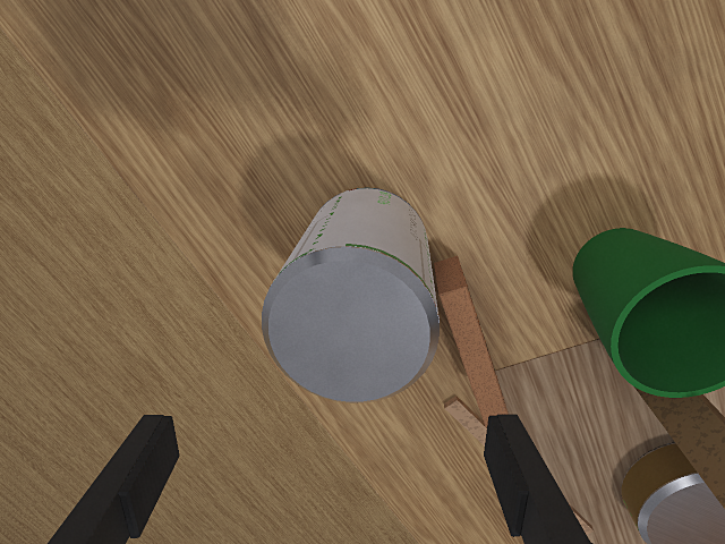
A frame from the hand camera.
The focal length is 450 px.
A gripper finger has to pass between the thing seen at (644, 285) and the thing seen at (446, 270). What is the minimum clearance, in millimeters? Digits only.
56

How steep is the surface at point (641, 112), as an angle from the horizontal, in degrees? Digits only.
0

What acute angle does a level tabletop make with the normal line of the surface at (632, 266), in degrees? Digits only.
6

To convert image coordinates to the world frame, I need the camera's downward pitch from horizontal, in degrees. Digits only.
66

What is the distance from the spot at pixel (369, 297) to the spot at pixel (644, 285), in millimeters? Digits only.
122

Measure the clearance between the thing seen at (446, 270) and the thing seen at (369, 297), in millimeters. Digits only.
6

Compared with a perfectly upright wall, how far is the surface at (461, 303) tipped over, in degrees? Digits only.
90

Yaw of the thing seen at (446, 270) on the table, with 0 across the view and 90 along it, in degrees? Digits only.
69

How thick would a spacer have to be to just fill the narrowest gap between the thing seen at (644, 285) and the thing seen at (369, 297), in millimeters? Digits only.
80

